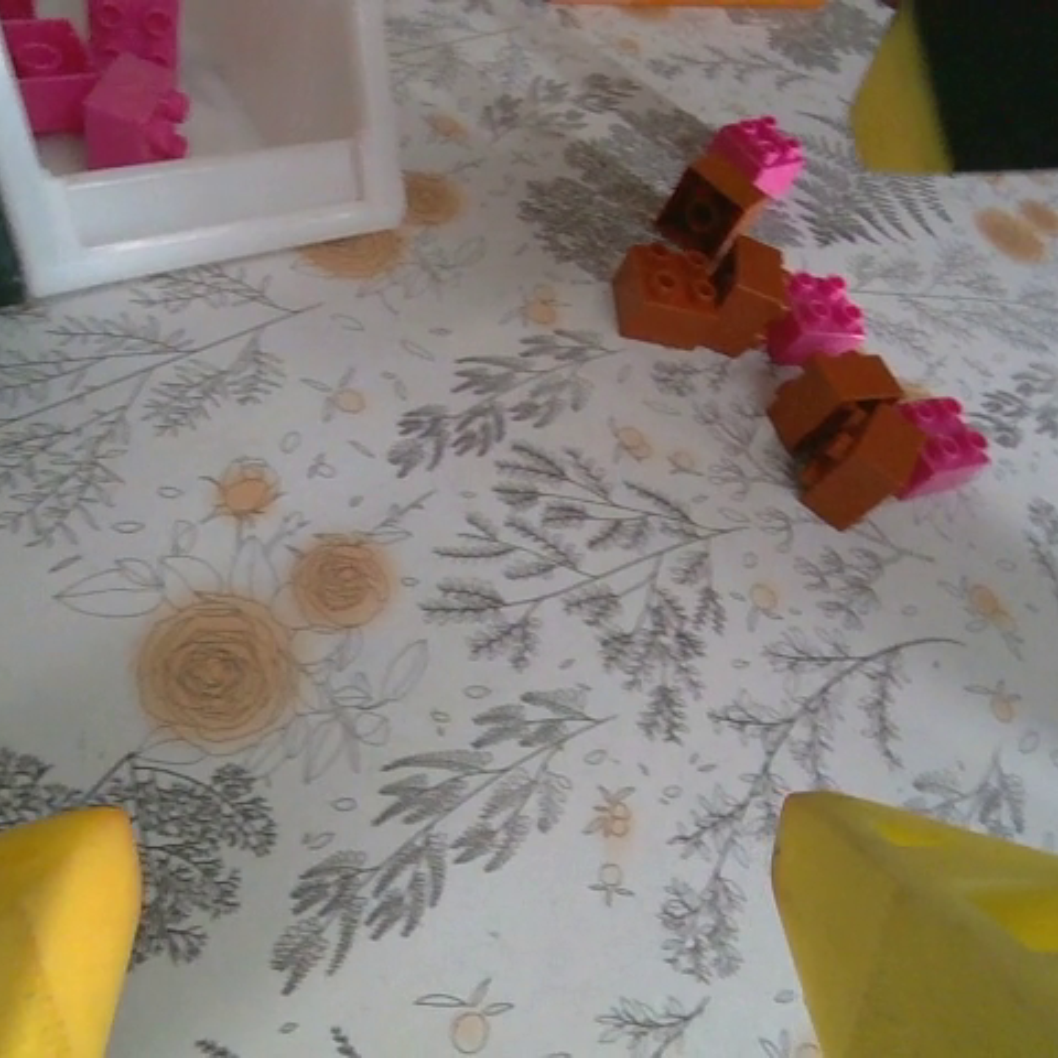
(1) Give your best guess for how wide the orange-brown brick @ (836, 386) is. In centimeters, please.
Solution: Approximately 2.5 centimeters.
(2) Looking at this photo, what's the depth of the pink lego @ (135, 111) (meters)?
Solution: Depth: 0.268 meters.
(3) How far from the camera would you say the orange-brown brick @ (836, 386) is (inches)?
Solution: I'd say 11.7 inches.
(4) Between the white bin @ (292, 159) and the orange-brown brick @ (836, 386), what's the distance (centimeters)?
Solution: Just about 19.6 centimeters.
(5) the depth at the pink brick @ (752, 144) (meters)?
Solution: About 0.384 meters.
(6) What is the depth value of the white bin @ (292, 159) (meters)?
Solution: I'd estimate 0.260 meters.
